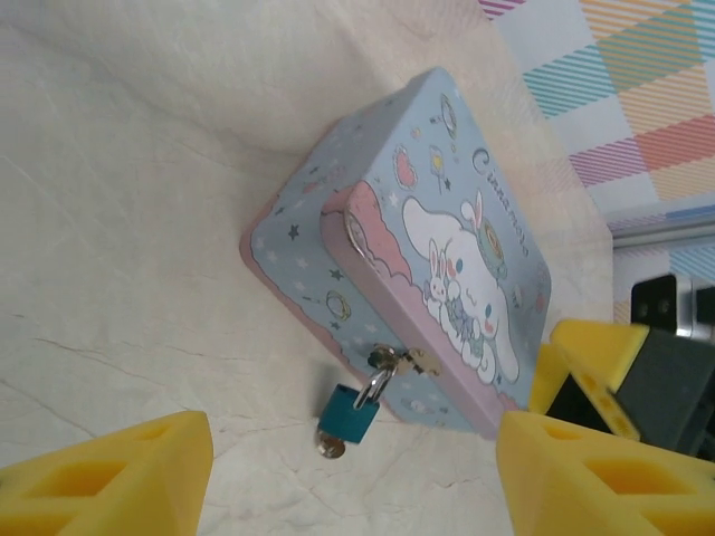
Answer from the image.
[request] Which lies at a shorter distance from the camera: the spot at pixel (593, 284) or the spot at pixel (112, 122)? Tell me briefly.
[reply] The spot at pixel (112, 122) is in front.
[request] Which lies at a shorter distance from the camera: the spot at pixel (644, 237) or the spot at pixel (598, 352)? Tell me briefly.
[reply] The spot at pixel (598, 352) is in front.
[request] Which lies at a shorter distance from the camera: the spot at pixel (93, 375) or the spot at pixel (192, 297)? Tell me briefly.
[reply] The spot at pixel (93, 375) is in front.
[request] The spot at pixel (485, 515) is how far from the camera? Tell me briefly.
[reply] It's roughly 350mm from the lens.
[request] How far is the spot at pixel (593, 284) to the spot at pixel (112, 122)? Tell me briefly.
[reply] It's about 672mm.
